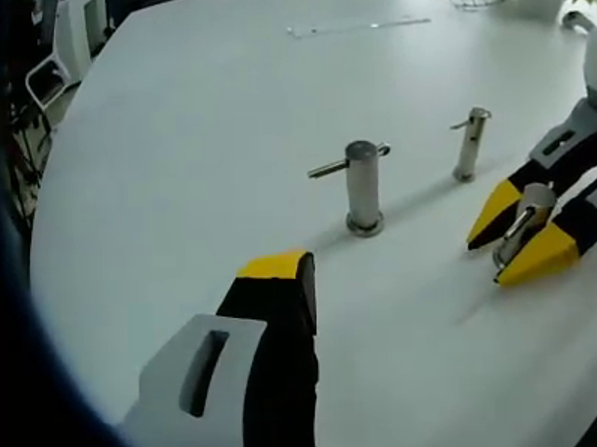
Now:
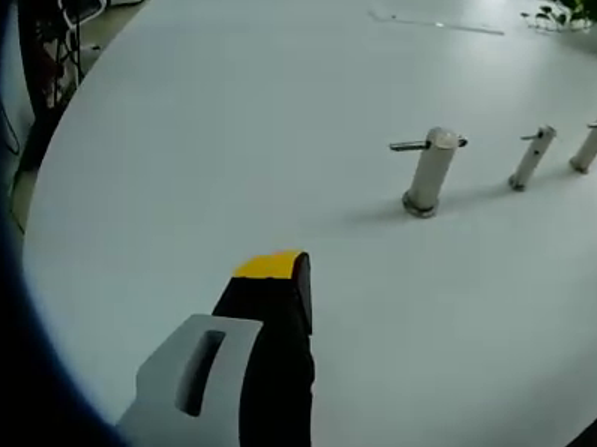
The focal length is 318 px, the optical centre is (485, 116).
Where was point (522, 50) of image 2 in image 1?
[452, 33]
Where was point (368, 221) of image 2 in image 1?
[316, 252]
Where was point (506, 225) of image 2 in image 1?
[458, 222]
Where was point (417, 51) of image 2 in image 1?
[342, 61]
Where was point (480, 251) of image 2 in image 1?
[436, 256]
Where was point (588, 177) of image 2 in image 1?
hidden
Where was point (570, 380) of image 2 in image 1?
[563, 369]
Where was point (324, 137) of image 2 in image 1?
[260, 175]
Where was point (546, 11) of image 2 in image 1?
out of view
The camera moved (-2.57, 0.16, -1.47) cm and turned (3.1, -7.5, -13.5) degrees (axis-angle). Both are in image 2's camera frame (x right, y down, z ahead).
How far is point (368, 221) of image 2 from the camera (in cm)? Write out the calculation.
In image 1: (316, 252)
Lens distortion: too large to triangulate
Depth by eye ≈ 19.1 cm
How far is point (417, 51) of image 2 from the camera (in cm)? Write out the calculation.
In image 1: (342, 61)
Lens distortion: too large to triangulate
Depth by eye ≈ 43.7 cm
